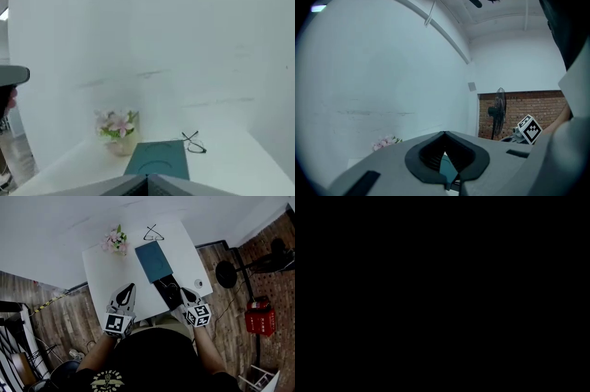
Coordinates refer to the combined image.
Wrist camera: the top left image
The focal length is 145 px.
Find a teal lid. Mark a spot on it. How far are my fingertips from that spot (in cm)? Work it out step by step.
Where the fingertips would meet: pixel (138, 171), depth ≈ 10.7 cm
Teal lid: pixel (158, 159), depth ≈ 38.0 cm
Forward = object depth - fingertip depth = 38.0 - 10.7 = 27.3 cm
Right of the fingertips ≈ 3.4 cm
Down from the fingertips ≈ 10.2 cm
Total distance = √(forward² + right² + down²) = √(27.3² + 3.4² + 10.2²) = 29.3 cm
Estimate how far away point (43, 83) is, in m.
0.761
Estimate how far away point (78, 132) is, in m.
0.764
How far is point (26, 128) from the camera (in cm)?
89.1
